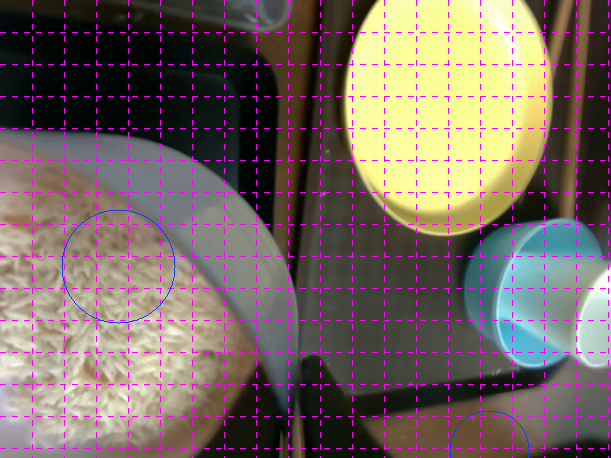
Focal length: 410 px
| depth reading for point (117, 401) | 12.0 cm |
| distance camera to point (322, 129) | 27.5 cm |
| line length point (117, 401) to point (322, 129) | 20.6 cm |
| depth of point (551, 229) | 32.2 cm |
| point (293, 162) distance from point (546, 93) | 21.3 cm |
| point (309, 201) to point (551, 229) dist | 19.0 cm |
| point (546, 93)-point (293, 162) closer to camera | Point (293, 162) |
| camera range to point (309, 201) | 28.0 cm |
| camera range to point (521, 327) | 34.4 cm |
